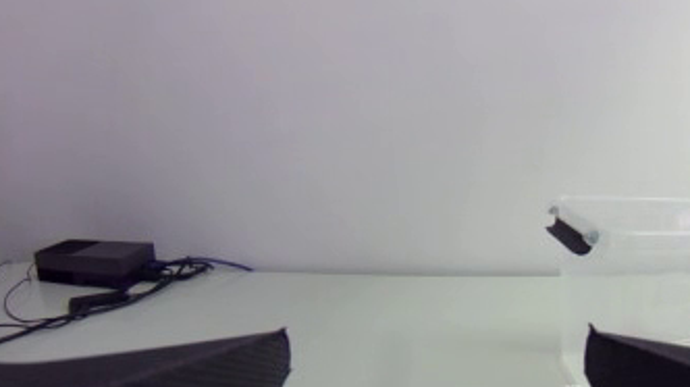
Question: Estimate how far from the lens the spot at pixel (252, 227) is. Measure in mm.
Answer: 841

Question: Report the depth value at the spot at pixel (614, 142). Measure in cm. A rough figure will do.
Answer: 70

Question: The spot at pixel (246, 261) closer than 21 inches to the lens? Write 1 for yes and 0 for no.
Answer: 0

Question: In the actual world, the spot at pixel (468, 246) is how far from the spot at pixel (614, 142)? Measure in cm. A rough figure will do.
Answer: 31

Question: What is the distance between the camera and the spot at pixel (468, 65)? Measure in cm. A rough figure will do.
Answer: 73

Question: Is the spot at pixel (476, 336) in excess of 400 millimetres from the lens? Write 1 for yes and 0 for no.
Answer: 1

